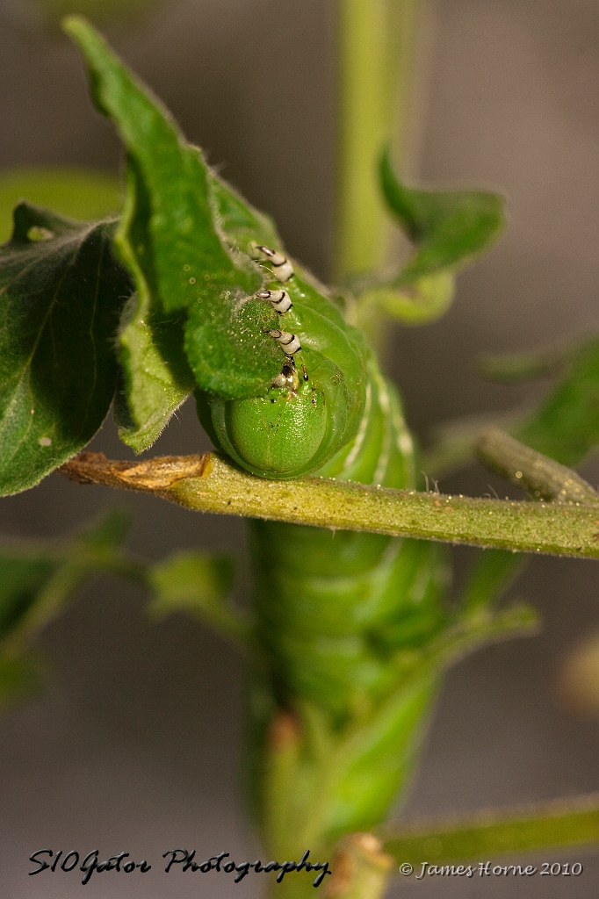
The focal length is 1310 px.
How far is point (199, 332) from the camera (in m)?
0.083
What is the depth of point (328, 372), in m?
0.096
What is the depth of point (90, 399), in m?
0.097
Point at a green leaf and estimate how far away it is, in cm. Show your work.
Location: (183, 235)
Opposite edges: (75, 16), (251, 394)
Span in the image = sqrt((251 - 75)^2 + (394 - 16)^2) = 417 px
Actual span: about 2.5 cm
Depth = focal length * actual span / span in the image = 1310 * 2.5 / 417 = 7.9 cm
